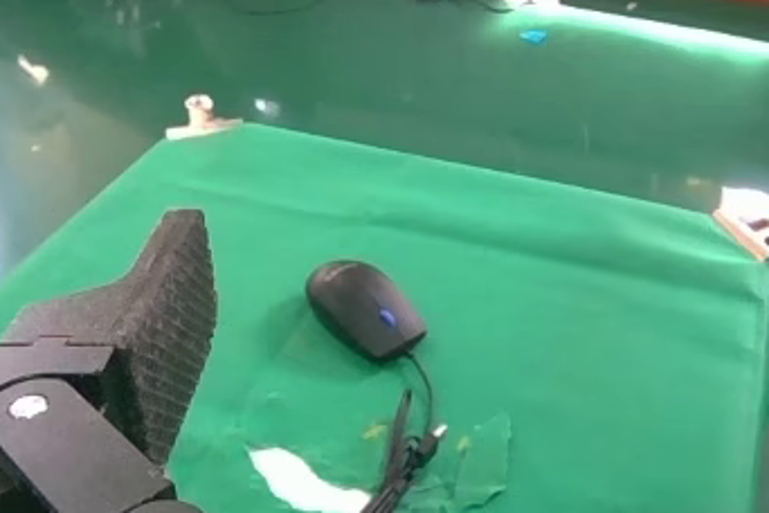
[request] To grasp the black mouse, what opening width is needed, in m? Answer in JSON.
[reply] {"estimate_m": 0.058}
